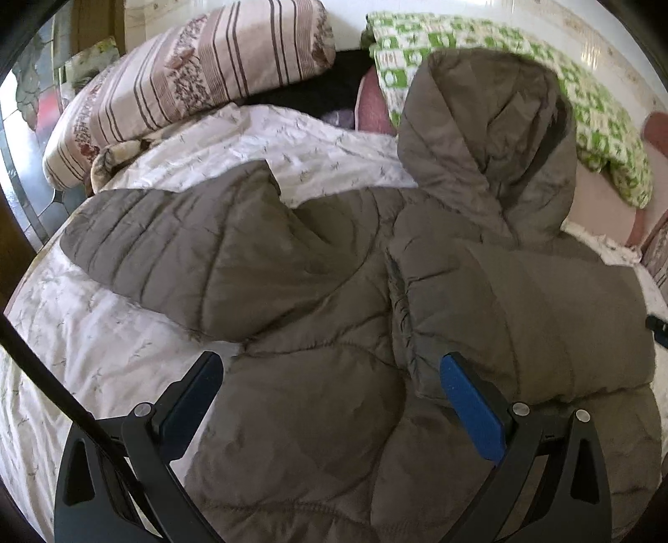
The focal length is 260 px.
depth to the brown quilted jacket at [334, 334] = 156 mm.
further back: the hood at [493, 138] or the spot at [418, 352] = The hood at [493, 138].
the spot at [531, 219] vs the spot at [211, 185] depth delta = 35 mm.
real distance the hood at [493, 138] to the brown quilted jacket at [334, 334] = 322 mm.
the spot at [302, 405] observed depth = 124 mm.
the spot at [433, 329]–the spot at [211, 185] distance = 231 mm.
